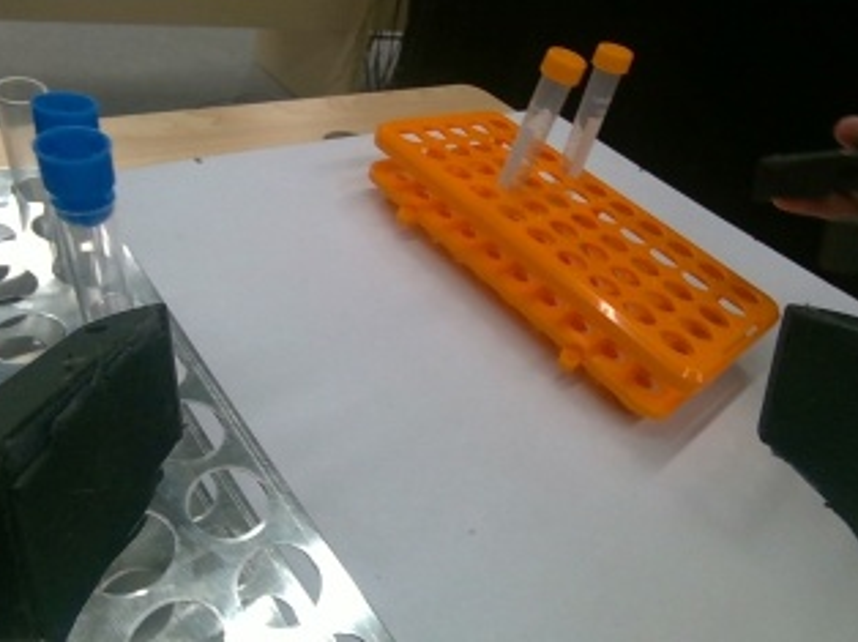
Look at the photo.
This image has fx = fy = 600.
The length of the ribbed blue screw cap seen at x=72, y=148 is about 2.4 cm.
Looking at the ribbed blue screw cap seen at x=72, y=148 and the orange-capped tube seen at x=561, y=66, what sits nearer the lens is the ribbed blue screw cap.
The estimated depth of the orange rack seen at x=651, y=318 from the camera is 29.8 cm.
